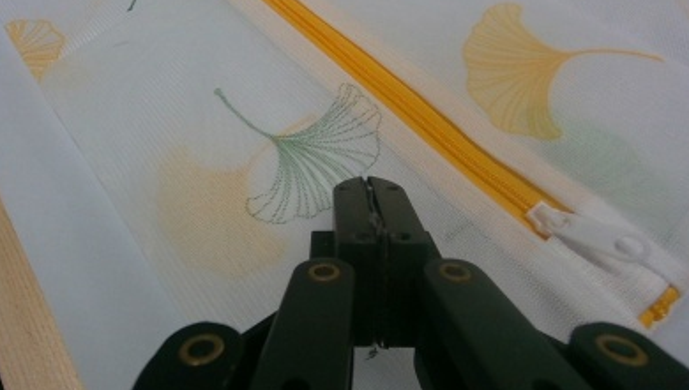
Seen from the camera, the zipper at (401,101) lies at a depth of 5.0in.
In camera coordinates, the point at (193,110) has a depth of 5.3in.
Measured point to point, the point at (23,263) and the zipper at (401,101) are 6.0in apart.
The point at (177,175) sits 4.9in from the camera.
The camera sees the point at (23,263) at a depth of 5.6in.
